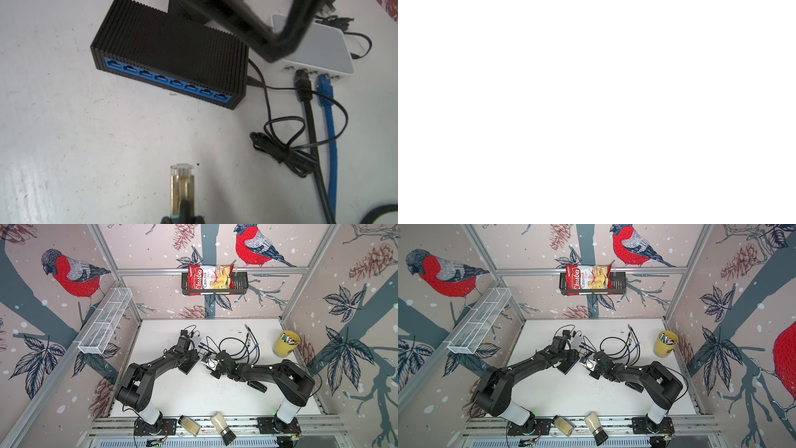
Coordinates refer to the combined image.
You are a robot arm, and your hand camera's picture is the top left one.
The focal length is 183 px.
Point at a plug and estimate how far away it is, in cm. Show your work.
Position in the image: (182, 186)
Edges: (171, 189), (194, 189)
Apparent size = 194 − 171 = 23 px
Physical size ≈ 1.2 cm
Distance = focal length × physical size / apparent size = 183 × 1.2 / 23 = 9.5 cm
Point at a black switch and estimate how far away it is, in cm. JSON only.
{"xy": [170, 45], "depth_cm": 16.8}
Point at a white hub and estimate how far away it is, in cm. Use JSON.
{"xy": [318, 45], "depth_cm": 21.6}
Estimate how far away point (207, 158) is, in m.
0.165
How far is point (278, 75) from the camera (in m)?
0.218
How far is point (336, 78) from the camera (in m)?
0.220
